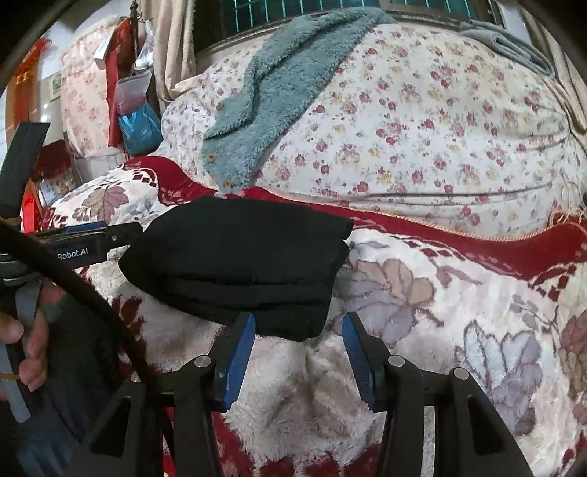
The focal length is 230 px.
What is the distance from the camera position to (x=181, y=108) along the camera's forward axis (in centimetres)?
66.6

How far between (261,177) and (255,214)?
34.6cm

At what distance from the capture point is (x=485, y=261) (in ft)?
0.891

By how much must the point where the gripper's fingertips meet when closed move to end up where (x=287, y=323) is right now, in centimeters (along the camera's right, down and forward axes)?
(-0.7, 1.0, 3.5)

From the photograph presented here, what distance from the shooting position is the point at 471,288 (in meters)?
0.207

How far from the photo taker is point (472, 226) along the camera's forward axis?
34.2 centimetres

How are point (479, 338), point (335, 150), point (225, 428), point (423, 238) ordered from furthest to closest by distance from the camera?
point (335, 150) → point (423, 238) → point (479, 338) → point (225, 428)

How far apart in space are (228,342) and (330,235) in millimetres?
133

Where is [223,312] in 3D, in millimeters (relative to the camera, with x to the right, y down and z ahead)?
(-62, 44, 184)

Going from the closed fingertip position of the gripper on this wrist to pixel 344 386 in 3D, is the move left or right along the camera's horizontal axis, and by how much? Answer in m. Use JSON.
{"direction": "right", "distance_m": 0.033}

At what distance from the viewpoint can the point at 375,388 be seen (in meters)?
0.067

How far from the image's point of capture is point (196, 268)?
0.587 ft

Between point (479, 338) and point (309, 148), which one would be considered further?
point (309, 148)

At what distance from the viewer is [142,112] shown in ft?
2.352

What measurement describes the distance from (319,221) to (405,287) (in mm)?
112

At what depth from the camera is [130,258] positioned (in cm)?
19.4

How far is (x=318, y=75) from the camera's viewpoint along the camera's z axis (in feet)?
1.340

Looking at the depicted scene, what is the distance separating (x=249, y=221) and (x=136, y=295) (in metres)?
0.154

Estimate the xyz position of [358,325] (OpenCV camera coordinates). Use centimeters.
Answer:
(3.0, 3.1, 10.4)

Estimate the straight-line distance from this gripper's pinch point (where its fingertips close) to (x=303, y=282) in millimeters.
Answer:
42

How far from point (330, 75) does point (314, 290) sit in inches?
21.04

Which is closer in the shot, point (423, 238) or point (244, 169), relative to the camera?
point (423, 238)

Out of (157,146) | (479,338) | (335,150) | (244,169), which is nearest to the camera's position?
(479,338)

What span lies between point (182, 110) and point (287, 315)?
91.4cm

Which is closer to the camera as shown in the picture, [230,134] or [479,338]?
[479,338]

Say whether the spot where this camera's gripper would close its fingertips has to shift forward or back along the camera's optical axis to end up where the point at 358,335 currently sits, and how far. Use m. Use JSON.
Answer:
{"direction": "back", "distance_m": 0.034}

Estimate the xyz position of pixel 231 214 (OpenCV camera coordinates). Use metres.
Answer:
(-0.066, -0.048, 0.225)
